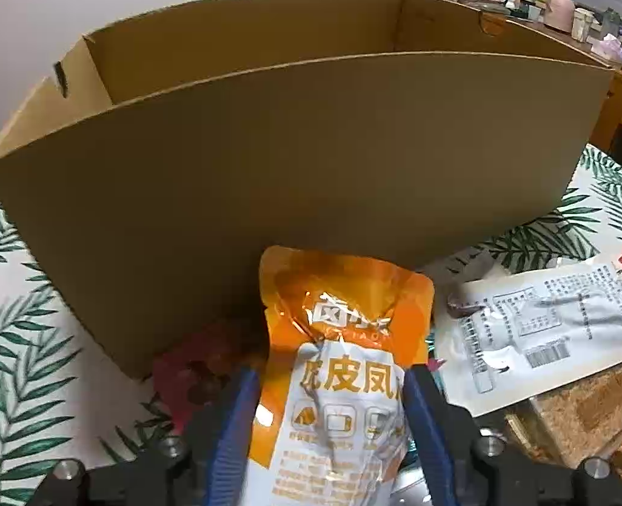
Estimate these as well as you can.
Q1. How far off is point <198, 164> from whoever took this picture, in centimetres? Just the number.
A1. 10.1

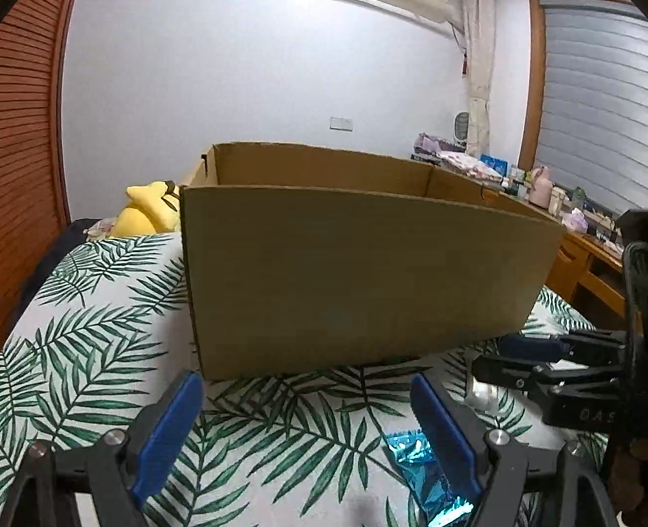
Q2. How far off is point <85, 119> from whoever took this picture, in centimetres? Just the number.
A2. 131.7

